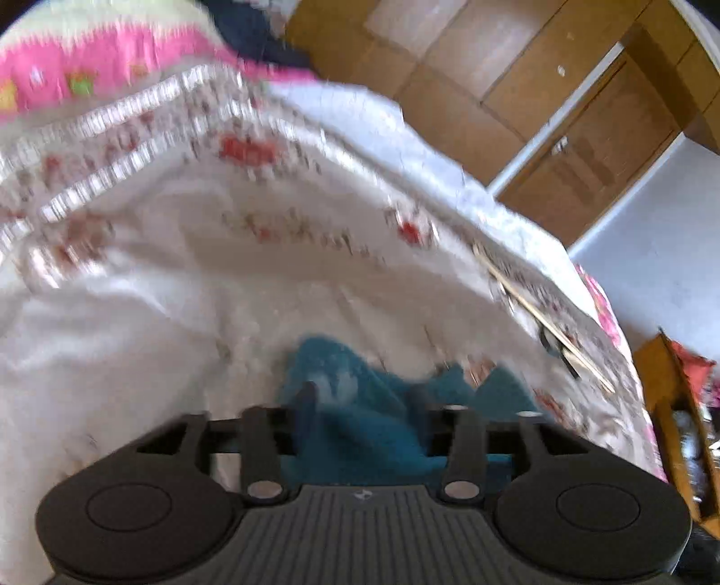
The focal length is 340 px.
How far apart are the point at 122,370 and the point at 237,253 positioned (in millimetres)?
146

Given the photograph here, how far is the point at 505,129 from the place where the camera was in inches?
64.74

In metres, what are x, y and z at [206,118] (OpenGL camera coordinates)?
(-0.238, 0.291, -0.407)

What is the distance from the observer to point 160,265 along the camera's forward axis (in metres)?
0.222

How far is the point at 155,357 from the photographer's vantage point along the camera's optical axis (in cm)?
18.4

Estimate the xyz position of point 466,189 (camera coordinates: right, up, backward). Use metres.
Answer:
(0.279, 0.328, -0.840)

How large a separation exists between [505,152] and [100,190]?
205.6 centimetres

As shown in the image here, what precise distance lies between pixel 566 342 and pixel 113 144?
80.7cm

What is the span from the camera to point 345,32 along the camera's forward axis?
141.6 cm

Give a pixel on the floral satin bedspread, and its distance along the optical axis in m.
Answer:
[189,288], 0.223 m

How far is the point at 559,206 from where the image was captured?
2271 millimetres

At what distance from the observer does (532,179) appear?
7.210 feet

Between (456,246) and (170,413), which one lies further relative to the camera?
(456,246)

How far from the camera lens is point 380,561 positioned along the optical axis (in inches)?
1.63

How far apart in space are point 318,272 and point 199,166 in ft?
0.664

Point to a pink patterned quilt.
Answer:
(90, 68)

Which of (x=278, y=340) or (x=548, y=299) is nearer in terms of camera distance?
(x=278, y=340)

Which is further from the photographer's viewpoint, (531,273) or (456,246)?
(531,273)

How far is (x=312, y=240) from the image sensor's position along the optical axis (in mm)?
369
